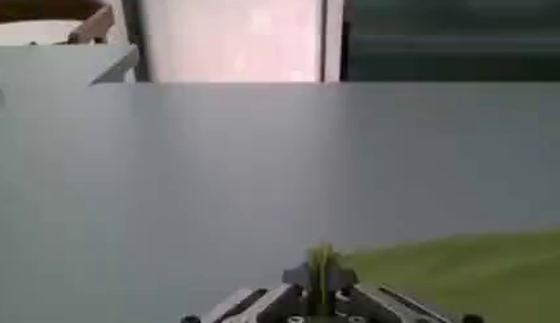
How much distance separates the camera from the point at (343, 98), in cm? No need to be exact.
Answer: About 41 cm from the camera.
For the point at (115, 318) and the point at (483, 178), whose distance to the camera is larger?
Answer: The point at (483, 178), I'd say.
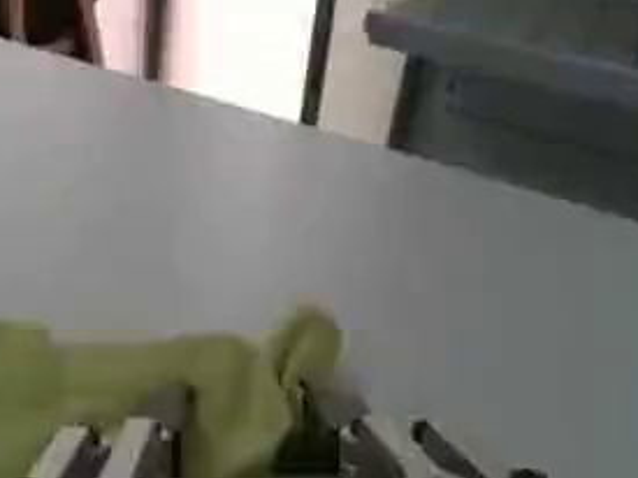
How much distance separates the camera from the point at (363, 209), in cm? No need to be exact.
Answer: About 27 cm from the camera.
For the point at (611, 388) and the point at (158, 145), whose distance to the camera is larger?
Answer: The point at (158, 145), I'd say.
